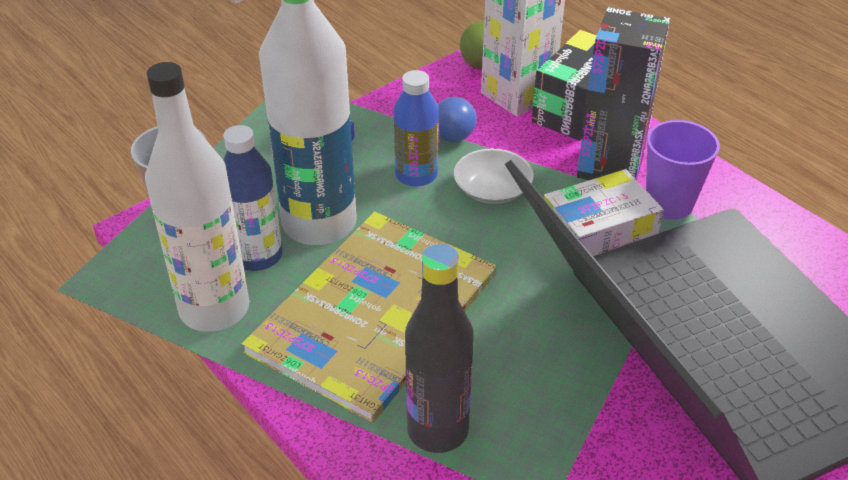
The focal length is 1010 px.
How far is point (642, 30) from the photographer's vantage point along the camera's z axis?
1.12 metres

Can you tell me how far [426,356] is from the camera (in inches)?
33.88

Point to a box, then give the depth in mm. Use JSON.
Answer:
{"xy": [621, 92], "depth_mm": 1141}

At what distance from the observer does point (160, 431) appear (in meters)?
1.82

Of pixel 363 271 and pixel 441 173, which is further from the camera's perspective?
pixel 441 173

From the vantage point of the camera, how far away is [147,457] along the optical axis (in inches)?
70.06

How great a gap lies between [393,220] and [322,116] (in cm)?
17.9

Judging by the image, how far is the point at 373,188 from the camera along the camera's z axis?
1.23 m

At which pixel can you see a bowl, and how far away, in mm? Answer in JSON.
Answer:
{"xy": [490, 175], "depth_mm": 1242}

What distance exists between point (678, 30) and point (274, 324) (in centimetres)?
203.7

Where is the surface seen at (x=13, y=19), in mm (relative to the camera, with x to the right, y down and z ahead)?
(-1146, -615, 2823)

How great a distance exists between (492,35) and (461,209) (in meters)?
0.25

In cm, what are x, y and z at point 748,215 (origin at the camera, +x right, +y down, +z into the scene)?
(38.4, -2.9, 119.6)

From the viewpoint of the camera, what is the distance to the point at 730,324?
1.05 m

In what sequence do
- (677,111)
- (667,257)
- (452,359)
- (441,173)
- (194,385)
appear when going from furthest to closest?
(677,111) → (194,385) → (441,173) → (667,257) → (452,359)

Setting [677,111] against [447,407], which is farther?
[677,111]

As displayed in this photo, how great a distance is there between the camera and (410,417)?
94.1cm

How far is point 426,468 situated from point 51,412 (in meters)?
1.14

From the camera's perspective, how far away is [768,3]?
2880mm
